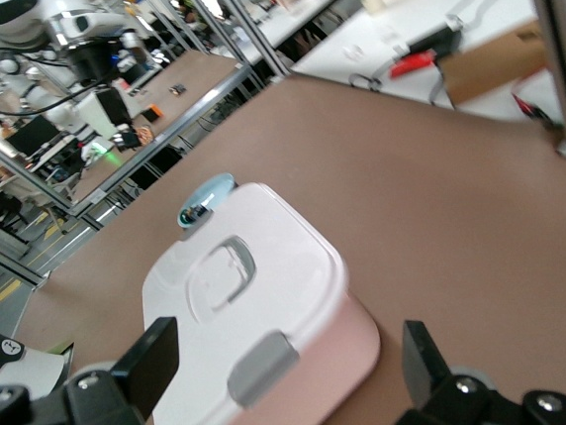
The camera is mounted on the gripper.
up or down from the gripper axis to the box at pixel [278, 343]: Down
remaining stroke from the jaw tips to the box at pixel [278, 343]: 16.0 cm
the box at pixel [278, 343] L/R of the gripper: Left
